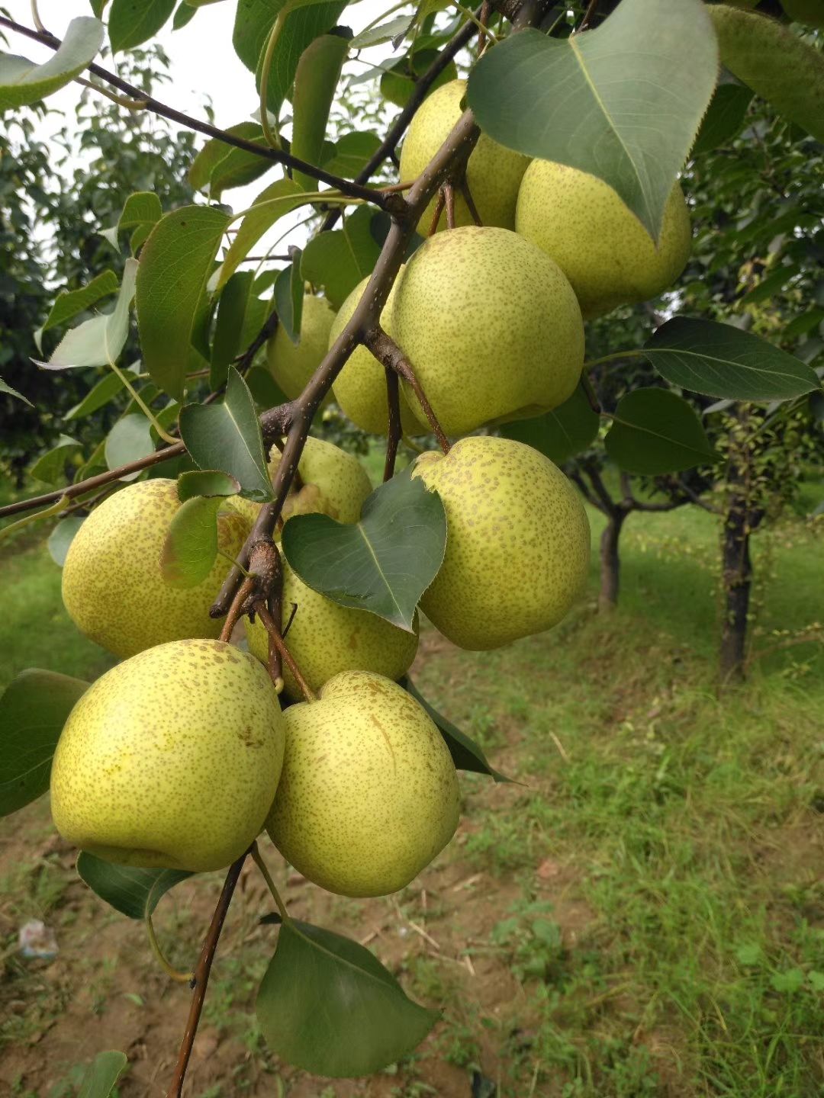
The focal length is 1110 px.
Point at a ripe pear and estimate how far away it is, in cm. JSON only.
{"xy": [170, 759], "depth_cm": 38.4}
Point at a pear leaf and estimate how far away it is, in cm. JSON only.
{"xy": [336, 1007], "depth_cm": 46.2}
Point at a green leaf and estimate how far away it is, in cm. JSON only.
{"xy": [176, 290], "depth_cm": 48.1}
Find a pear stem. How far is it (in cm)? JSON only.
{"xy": [392, 423], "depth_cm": 45.9}
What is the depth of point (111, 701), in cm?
39.7
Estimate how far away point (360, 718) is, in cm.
42.0
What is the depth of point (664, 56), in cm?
32.7
